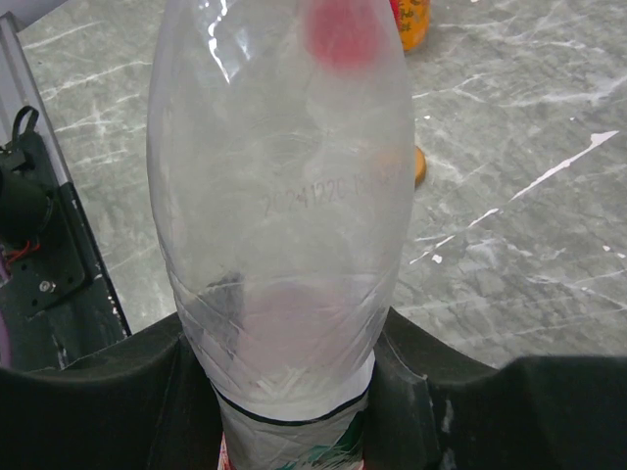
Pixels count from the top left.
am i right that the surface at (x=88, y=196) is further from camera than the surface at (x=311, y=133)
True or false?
True.

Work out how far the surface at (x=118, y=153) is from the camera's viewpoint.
43.6 cm.

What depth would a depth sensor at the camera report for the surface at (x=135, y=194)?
41.6 cm.

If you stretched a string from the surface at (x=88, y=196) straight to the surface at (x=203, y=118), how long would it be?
40.9 cm.

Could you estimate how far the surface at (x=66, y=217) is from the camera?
41.8 cm.

